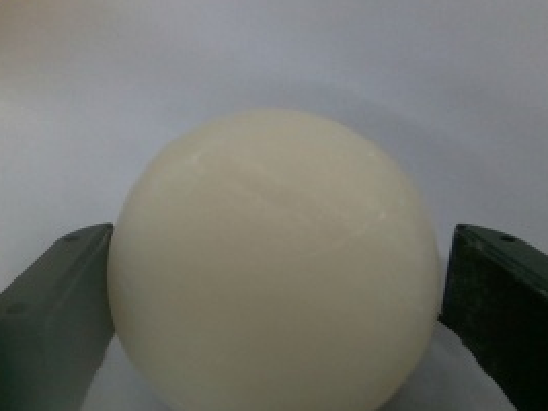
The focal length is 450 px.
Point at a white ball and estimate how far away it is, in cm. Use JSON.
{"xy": [276, 288], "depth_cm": 7.2}
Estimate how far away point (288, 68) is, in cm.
12.3
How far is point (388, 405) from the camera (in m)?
0.109
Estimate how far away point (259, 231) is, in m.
0.072
